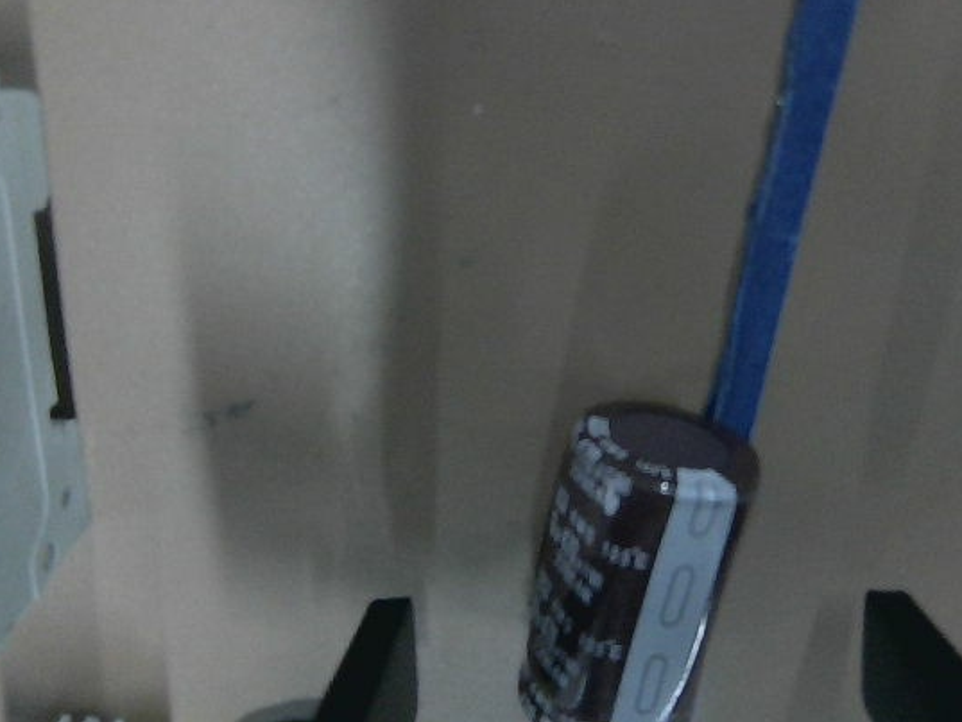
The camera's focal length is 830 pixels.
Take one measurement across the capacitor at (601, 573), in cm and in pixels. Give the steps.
Physical size ≈ 3.0 cm
Edges: (538, 556), (714, 605)
Size in pixels = √((714 − 538)² + (605 − 556)²) = 183 px
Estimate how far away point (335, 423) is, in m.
0.14
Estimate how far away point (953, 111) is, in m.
0.13
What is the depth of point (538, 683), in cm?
13.5
